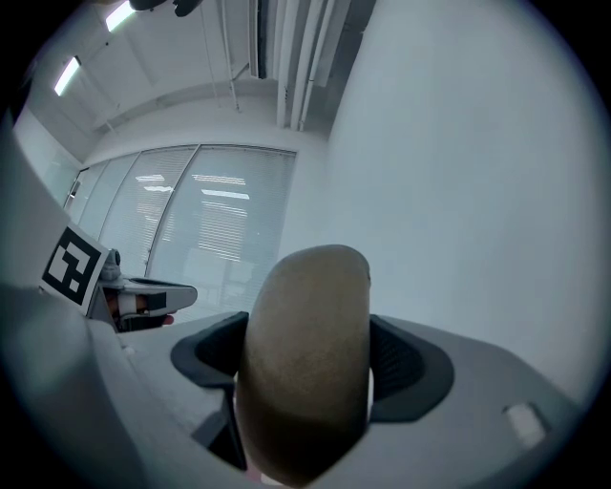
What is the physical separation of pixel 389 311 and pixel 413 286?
0.07 metres

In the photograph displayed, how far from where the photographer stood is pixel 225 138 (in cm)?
121.7

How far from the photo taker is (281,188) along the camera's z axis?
45.65 inches

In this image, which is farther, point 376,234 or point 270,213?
point 270,213

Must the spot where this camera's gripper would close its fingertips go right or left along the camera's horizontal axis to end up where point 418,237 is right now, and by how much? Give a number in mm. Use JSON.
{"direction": "right", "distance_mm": 179}

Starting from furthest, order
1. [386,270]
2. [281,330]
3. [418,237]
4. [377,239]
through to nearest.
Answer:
[377,239]
[386,270]
[418,237]
[281,330]

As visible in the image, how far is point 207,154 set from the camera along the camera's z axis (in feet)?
3.82

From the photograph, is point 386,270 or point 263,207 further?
point 263,207

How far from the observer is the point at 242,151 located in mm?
1218

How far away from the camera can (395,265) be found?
23.2 cm

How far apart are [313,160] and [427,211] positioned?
1322mm

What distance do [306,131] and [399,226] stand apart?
168.9 cm

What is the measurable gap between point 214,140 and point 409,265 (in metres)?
1.92

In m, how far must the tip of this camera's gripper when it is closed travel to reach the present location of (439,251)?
0.19

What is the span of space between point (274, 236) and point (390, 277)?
2.976 feet

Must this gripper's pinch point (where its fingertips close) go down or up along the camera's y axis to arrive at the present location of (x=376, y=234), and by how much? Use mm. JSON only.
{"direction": "up", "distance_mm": 79}

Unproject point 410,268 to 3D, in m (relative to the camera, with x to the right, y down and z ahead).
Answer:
(0.162, 0.036, 0.197)

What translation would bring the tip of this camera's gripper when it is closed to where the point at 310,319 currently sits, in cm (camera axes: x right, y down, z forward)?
(0.9, -1.7, -4.1)

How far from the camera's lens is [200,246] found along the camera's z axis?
0.94 meters

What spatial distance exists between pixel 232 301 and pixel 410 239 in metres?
1.03

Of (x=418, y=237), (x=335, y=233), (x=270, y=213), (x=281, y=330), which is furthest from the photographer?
(x=270, y=213)

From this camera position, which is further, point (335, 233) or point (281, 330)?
point (335, 233)

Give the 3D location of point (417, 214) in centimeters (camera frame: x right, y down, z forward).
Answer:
(17.8, -5.0, 19.6)

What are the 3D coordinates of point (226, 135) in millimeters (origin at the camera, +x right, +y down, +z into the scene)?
(-873, -1209, 1231)

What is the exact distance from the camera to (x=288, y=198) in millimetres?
1121

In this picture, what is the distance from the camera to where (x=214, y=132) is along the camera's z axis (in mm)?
1226

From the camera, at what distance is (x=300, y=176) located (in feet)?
3.91
